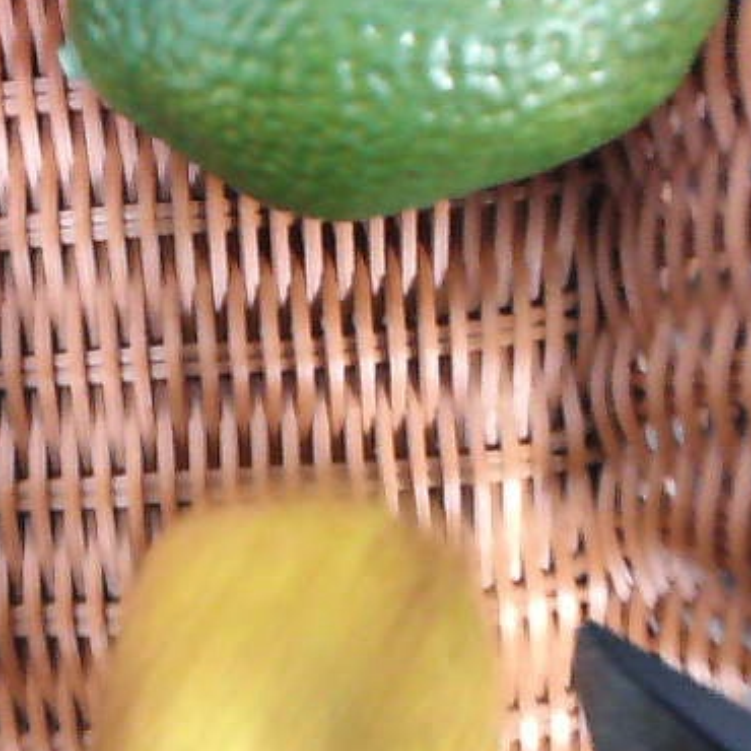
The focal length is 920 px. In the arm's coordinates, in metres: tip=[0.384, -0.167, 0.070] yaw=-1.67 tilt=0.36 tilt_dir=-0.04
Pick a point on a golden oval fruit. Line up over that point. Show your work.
Golden oval fruit: at (295, 723)
Spot straight below the gripper: (276, 653)
Gap right in the image ≈ 0.002 m
Gap up in the image ≈ -0.007 m
Image right, in the arm's axes = (cos(yaw), sin(yaw)) = (cos(-1.67), sin(-1.67)) = (-0.099, -0.995)
Image up, in the arm's axes = (-sin(yaw), cos(yaw)) = (0.995, -0.099)
Move = gap right × image right + gap up × image up = 0.002 × (-0.099, -0.995) + (-0.007) × (0.995, -0.099) = (-0.007, -0.001) m
Target = tip + move = (0.384, -0.167) + (-0.007, -0.001) = (0.377, -0.168) m
Distance to move = √((-0.007)² + (-0.001)²) = 0.007 m
Lined up before the move (within 0.02 m)? 0.007 < 0.02, so yes
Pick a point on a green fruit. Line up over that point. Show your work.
Green fruit: at (396, 65)
Spot straight below the gripper: (276, 653)
Gap right in the image ≈ 0.014 m
Gap up in the image ≈ 0.072 m
Image right, in the arm's axes = (cos(yaw), sin(yaw)) = (cos(-1.67), sin(-1.67)) = (-0.099, -0.995)
Image up, in the arm's axes = (-sin(yaw), cos(yaw)) = (0.995, -0.099)
Move = gap right × image right + gap up × image up = 0.014 × (-0.099, -0.995) + 0.072 × (0.995, -0.099) = (0.070, -0.021) m
Target = tip + move = (0.384, -0.167) + (0.070, -0.021) = (0.454, -0.188) m
Distance to move = √(0.070² + (-0.021)²) = 0.073 m
Lined up before the move (within 0.02 m)? 0.073 ≥ 0.02, so no
